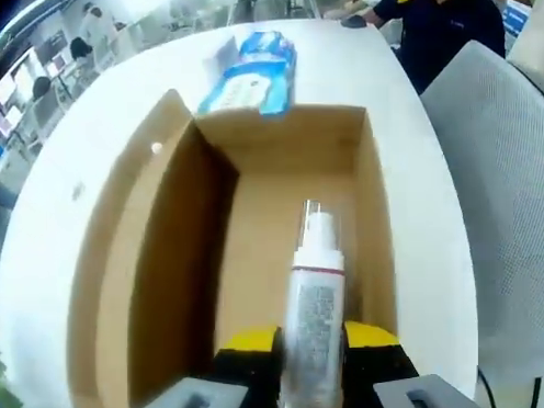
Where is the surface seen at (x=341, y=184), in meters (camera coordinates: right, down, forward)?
(0.073, -0.021, 0.237)

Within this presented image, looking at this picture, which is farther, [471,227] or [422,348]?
[471,227]

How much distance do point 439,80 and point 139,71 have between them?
0.790m

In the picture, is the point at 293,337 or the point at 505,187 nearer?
the point at 293,337

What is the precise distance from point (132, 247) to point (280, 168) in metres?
0.184

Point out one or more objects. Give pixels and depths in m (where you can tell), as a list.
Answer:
- open box (363, 170)
- bottle (314, 312): 0.097 m

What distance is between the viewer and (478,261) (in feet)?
0.633

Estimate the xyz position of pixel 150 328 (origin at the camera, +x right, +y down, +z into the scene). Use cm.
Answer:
(-8.7, 8.1, 12.7)

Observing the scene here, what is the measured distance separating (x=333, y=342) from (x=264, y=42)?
0.449m

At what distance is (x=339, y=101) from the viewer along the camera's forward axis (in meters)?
0.315

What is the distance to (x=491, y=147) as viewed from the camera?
191 millimetres

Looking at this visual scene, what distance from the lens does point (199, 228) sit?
20.3cm

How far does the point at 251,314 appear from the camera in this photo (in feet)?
0.604

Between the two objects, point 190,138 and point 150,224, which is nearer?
point 150,224

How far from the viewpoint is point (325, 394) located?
2.96 inches

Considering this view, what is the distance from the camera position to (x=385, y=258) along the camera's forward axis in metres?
0.118

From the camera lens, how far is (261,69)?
0.326 metres

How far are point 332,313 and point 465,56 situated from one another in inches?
15.96
